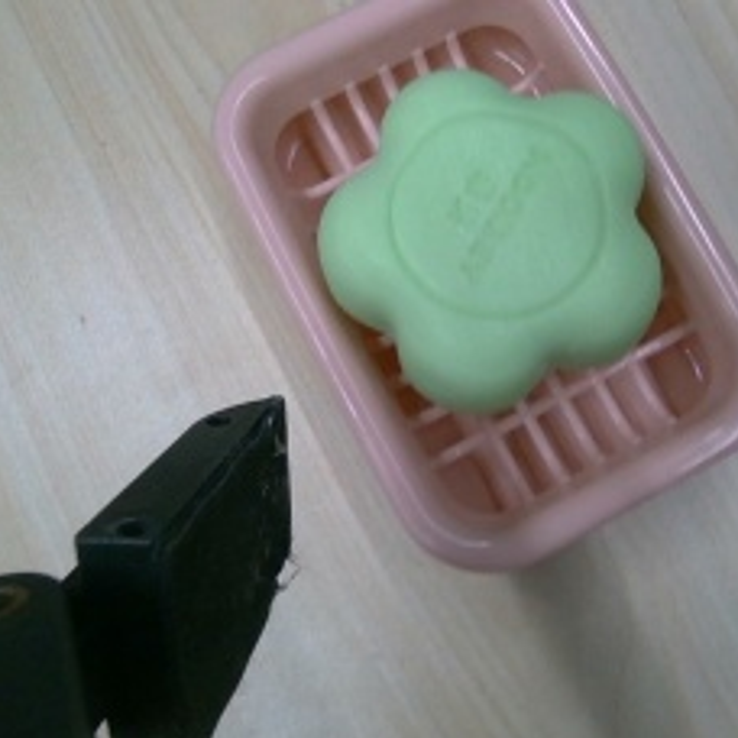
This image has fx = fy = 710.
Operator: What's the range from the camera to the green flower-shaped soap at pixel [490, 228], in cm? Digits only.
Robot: 12.6
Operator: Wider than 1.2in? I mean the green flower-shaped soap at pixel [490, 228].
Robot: Yes.
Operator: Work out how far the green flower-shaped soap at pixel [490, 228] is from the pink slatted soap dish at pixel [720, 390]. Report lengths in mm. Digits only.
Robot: 60
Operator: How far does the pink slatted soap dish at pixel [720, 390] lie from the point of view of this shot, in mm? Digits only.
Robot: 147
